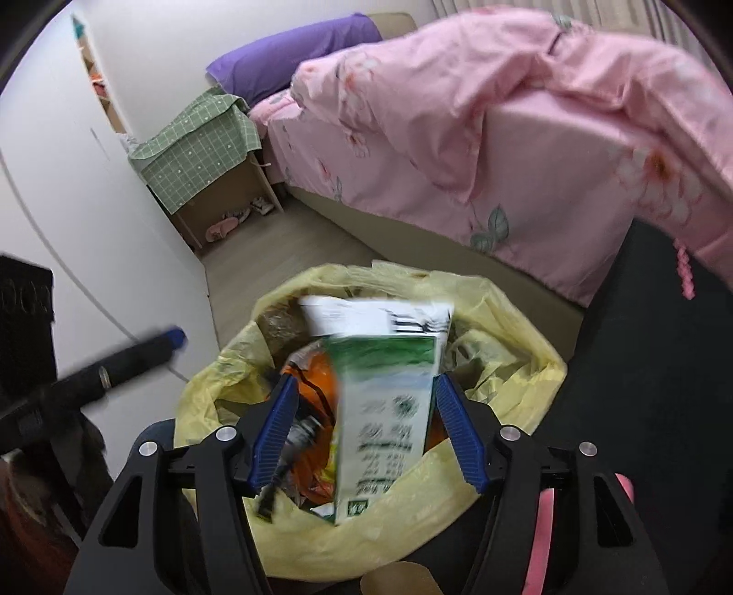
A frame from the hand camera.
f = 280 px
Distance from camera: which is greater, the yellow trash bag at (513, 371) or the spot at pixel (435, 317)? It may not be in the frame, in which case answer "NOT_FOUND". The spot at pixel (435, 317).
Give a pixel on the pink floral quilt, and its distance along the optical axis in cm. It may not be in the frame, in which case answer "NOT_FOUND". (481, 115), 27.5cm
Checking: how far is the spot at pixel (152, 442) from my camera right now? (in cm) 6.0cm.
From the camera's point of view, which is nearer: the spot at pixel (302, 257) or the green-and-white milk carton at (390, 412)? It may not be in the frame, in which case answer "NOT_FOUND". The green-and-white milk carton at (390, 412).
